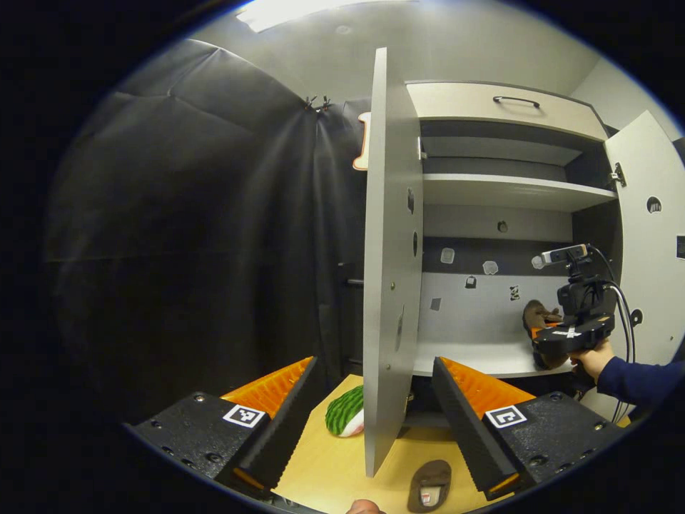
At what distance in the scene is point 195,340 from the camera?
0.495m

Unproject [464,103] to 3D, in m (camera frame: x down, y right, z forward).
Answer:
(-0.396, 0.253, 0.345)

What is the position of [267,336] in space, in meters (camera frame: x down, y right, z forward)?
(0.305, -0.267, 0.715)

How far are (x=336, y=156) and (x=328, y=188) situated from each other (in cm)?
15.0

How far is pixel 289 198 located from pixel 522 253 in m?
0.793

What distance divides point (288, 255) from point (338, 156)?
0.464 metres

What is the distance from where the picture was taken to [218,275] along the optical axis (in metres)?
0.582

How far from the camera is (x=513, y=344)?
1.437ft

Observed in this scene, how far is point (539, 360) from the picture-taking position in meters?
0.298

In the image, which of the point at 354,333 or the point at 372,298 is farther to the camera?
the point at 354,333

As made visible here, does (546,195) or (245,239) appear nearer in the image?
(546,195)

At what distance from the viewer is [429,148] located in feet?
1.741

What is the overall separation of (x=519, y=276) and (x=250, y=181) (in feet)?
2.845

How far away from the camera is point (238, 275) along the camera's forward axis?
642mm

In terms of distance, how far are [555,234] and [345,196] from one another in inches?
27.94

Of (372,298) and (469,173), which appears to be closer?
(372,298)

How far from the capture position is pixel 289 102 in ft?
2.350

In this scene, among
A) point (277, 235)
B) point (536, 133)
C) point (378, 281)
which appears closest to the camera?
point (378, 281)

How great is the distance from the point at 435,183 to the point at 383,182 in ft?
0.948

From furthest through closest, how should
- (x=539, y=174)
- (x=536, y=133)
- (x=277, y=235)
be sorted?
(x=277, y=235)
(x=539, y=174)
(x=536, y=133)

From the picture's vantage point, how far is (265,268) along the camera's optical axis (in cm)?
72.6

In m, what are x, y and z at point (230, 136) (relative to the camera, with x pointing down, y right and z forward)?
(-0.411, -0.362, 0.551)

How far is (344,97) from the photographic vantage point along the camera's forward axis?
81.0 cm
